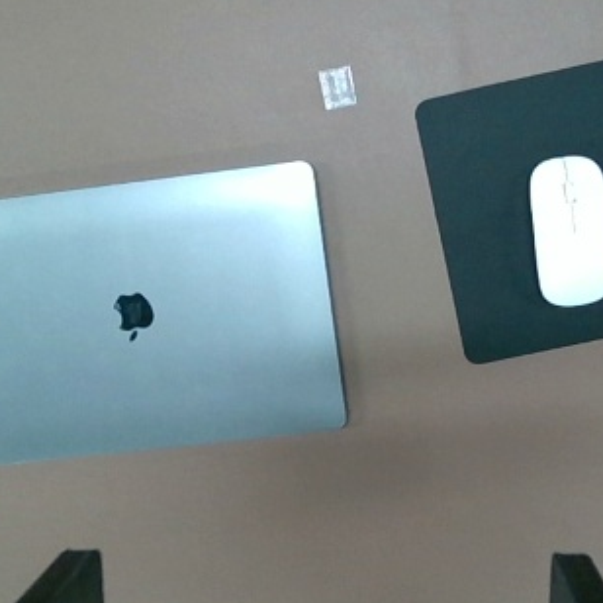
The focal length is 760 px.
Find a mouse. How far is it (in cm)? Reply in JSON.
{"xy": [572, 228], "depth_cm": 56.6}
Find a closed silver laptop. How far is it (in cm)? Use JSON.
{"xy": [136, 308], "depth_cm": 58.9}
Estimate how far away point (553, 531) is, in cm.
61.1
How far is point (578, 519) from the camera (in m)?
0.61
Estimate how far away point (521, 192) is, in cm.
57.8
